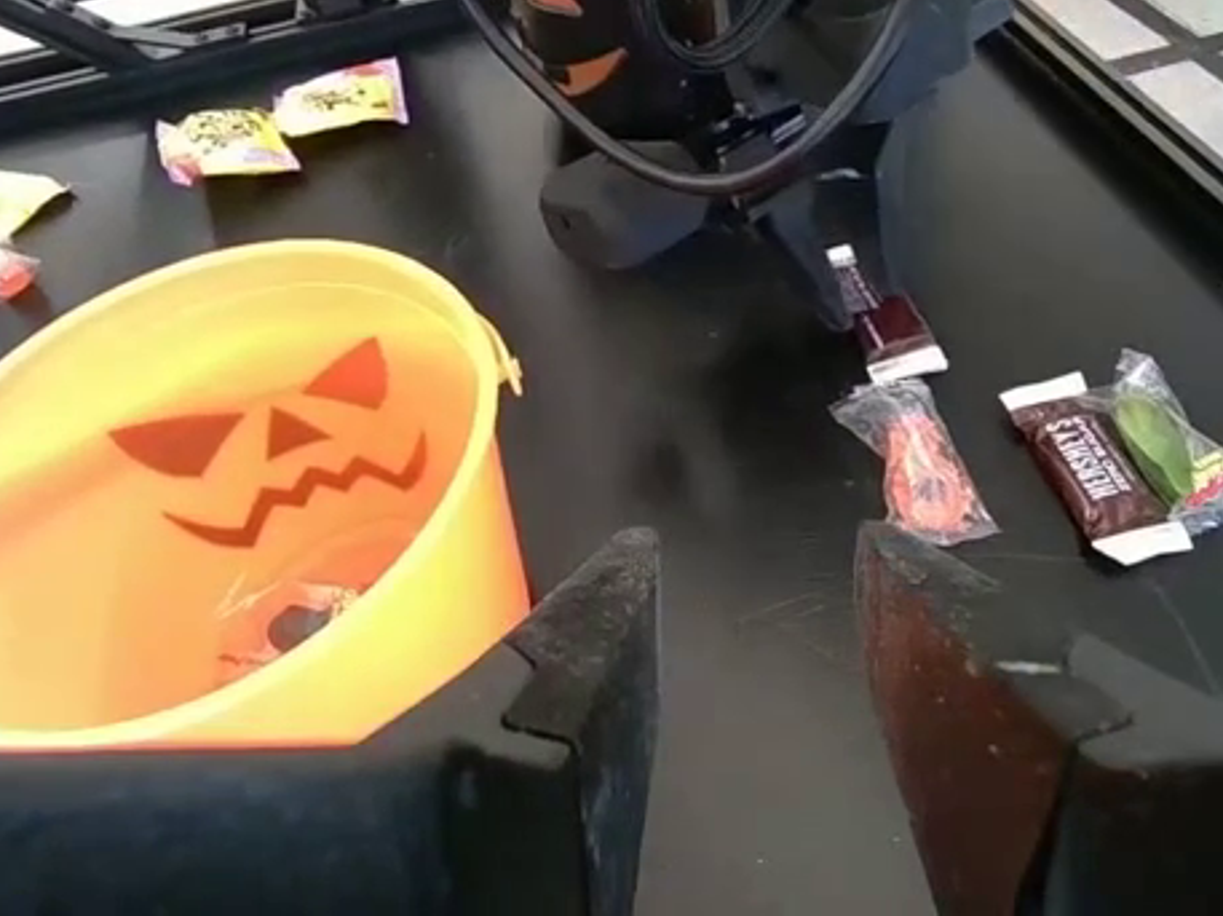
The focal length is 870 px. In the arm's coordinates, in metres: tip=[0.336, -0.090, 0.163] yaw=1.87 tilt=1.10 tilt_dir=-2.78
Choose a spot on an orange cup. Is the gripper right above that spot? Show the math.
Orange cup: at (194, 518)
Going straight down, the gripper lands at: (776, 912)
Error right in the picture ≈ -0.181 m
Error up in the picture ≈ 0.109 m
Picture right, in the arm's axes = (cos(yaw), sin(yaw)) = (cos(1.87), sin(1.87)) = (-0.295, 0.956)
Picture up, in the arm's axes = (-sin(yaw), cos(yaw)) = (-0.956, -0.295)
Move = error right · picture right + error up · picture up = -0.181 · (-0.295, 0.956) + 0.109 · (-0.956, -0.295) = (-0.051, -0.205) m
Target = tip + move = (0.336, -0.090) + (-0.051, -0.205) = (0.285, -0.295) m
Distance to move = √((-0.051)² + (-0.205)²) = 0.211 m
Lined up (within 0.02 m)? 0.211 ≥ 0.02, so no
